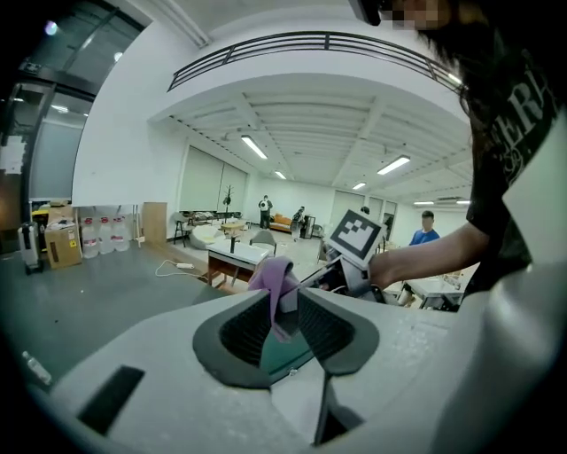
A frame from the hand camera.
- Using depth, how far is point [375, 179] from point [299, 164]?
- Roughly 2.75 m.
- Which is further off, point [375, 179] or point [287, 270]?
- Looks like point [375, 179].
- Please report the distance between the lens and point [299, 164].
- It's roughly 4.35 m from the lens.
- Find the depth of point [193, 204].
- Estimated at 3.47 m.
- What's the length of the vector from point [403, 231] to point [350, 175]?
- About 2.88 m, straight-line.
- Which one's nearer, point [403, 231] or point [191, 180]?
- Pretty sure it's point [191, 180].
